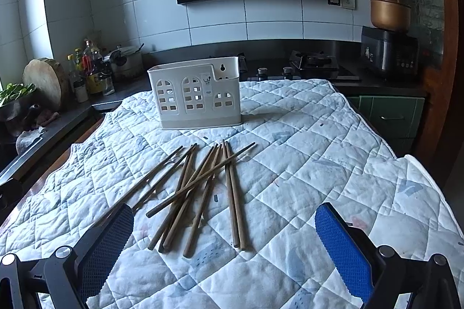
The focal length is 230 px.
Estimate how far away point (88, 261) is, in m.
0.063
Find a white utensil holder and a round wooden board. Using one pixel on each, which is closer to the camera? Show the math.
White utensil holder: at (195, 94), depth ≈ 45.9 cm
Round wooden board: at (47, 74), depth ≈ 75.6 cm
Depths: 45.9 < 75.6
Closer to the camera: white utensil holder
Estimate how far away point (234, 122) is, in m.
0.492
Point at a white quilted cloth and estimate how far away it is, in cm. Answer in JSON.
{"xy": [274, 304], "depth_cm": 16.9}
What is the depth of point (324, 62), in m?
0.920
